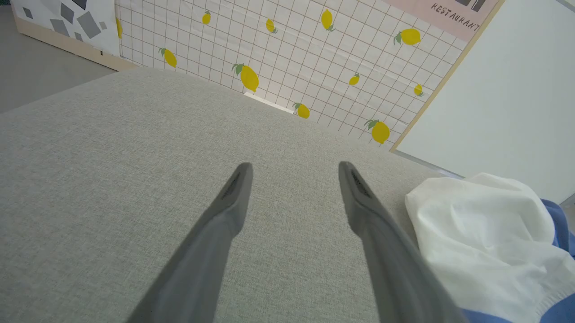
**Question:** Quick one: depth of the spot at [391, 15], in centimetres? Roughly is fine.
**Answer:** 71 centimetres.

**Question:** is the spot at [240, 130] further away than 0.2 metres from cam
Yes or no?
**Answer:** Yes.

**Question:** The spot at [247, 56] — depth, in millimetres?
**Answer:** 858 millimetres.

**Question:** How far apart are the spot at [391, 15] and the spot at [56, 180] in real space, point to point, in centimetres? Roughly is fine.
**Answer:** 89 centimetres.

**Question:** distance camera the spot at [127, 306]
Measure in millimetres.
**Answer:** 134 millimetres.

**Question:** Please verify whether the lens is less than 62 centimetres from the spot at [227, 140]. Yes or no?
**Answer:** Yes.

